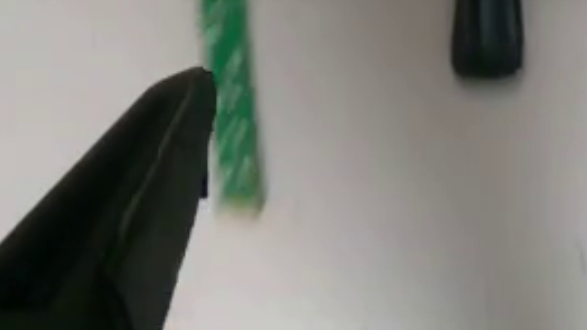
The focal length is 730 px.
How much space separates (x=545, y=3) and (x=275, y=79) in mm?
84

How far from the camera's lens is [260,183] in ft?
0.776

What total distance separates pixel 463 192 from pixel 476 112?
26mm

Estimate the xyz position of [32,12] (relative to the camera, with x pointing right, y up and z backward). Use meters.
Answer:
(-0.078, 0.047, -0.239)

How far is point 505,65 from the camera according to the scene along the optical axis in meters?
0.194

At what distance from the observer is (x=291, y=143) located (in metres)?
0.230

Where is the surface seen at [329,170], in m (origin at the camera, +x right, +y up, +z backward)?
(0.012, -0.002, -0.230)

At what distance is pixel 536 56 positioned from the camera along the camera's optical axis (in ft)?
0.657

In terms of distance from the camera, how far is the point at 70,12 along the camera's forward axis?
0.772 ft

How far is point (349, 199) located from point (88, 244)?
0.486 feet

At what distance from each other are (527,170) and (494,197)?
13mm

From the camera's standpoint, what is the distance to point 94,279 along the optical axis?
0.084 metres

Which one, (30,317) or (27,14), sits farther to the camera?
(27,14)

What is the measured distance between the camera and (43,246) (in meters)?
0.088

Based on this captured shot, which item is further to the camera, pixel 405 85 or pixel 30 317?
pixel 405 85

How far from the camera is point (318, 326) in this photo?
25.1 cm

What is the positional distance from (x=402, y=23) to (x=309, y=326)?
10.8 centimetres

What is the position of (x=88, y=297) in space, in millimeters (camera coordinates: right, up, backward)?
(-21, -14, -82)

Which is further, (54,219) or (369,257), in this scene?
(369,257)

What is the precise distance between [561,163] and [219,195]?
0.107 meters

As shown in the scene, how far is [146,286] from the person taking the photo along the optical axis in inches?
3.84
